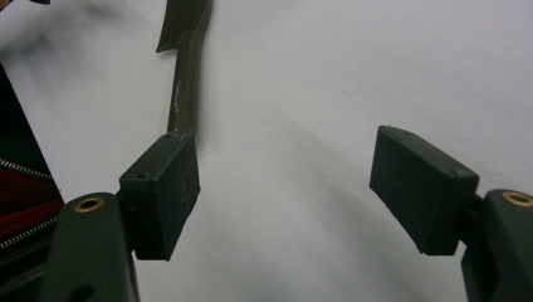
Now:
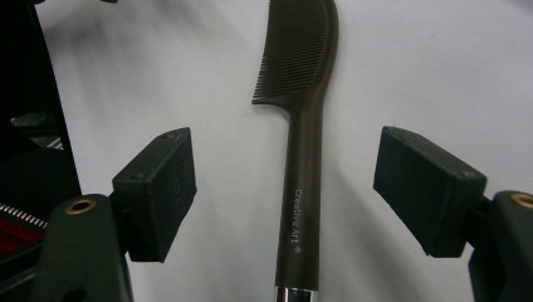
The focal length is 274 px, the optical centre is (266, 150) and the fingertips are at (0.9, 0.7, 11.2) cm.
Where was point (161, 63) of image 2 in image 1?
[94, 49]
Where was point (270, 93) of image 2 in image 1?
[168, 41]
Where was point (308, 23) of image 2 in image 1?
out of view
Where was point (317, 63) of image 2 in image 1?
[196, 14]
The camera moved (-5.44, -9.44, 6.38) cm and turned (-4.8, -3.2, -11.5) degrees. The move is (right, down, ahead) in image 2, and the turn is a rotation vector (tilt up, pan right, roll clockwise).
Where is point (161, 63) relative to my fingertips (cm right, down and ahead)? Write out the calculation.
In image 1: (94, 49)
Lens distortion: small
Corrected for the turn = (94, 49) rotated by (4.8, 3.2, 11.5) degrees = (134, -6)
Parallax in y = -6 - 63 = -69 px
Pixels from centre = -6 - 150 = -156 px
Depth = (focal length * move down - pixels from centre * move ahead) / parallax = (274 * (-9.44) - (-156) * 6.38) / (-69) = (-2586.56 - (-995.28)) / (-69) = -1591.28 / (-69) = 23.1 cm
Right of the camera = (x - centre x) * depth / focal length = (161 - 266) * 23.1 / 274 = -8.9 cm
Down from the camera = (y - centre y) * depth / focal length = (63 - 150) * 23.1 / 274 = -7.3 cm
From the fingertips = (right, down, depth) - fingertips = (-8.9, -7.3, 23.1) - (0.9, 0.7, 11.2) = (-9.8, -8.0, 11.9) cm
Is that point where the fingertips would close? no
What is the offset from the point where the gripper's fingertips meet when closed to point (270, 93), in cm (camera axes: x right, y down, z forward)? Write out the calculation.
In image 1: (168, 41)
Lens distortion: small
Corrected for the turn = (168, 41) rotated by (4.8, 3.2, 11.5) degrees = (208, -1)
Parallax in y = -1 - 93 = -94 px
Pixels from centre = -1 - 150 = -151 px
Depth = (focal length * move down - pixels from centre * move ahead) / parallax = (274 * (-9.44) - (-151) * 6.38) / (-94) = (-2586.56 - (-963.38)) / (-94) = -1623.18 / (-94) = 17.3 cm
Right of the camera = (x - centre x) * depth / focal length = (270 - 266) * 17.3 / 274 = 0.3 cm
Down from the camera = (y - centre y) * depth / focal length = (93 - 150) * 17.3 / 274 = -3.6 cm
From the fingertips = (right, down, depth) - fingertips = (0.3, -3.6, 17.3) - (0.9, 0.7, 11.2) = (-0.6, -4.3, 6.1) cm
Is that point where the fingertips would close? no
